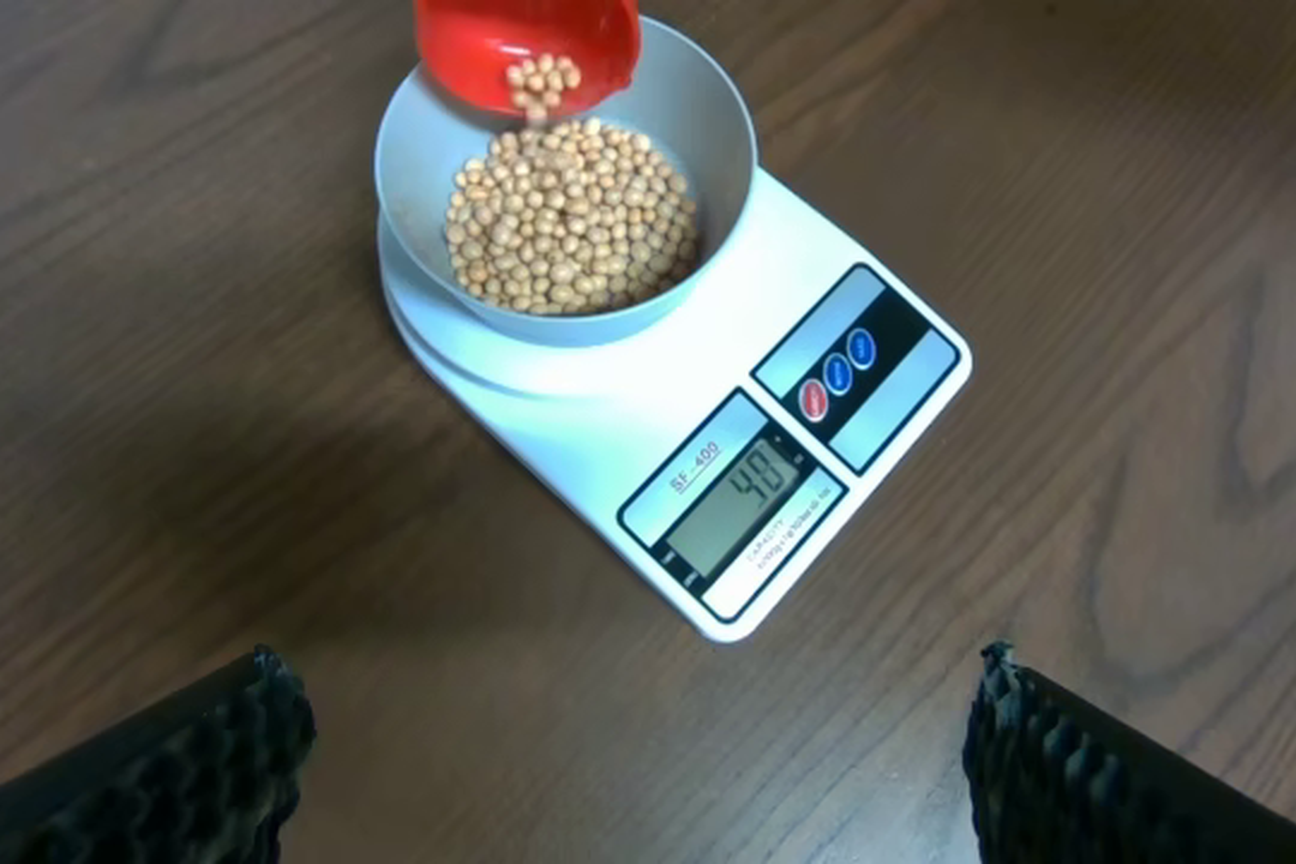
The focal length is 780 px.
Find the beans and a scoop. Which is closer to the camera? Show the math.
Beans: pixel (574, 214), depth ≈ 27.4 cm
Scoop: pixel (524, 44), depth ≈ 24.2 cm
Compare the depths: 24.2 < 27.4
Answer: scoop
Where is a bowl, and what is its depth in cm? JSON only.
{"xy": [726, 147], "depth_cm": 26.3}
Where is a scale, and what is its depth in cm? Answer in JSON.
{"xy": [589, 445], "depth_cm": 27.9}
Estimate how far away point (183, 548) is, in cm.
28.5
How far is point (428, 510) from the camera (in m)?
0.29
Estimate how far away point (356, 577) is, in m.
0.28
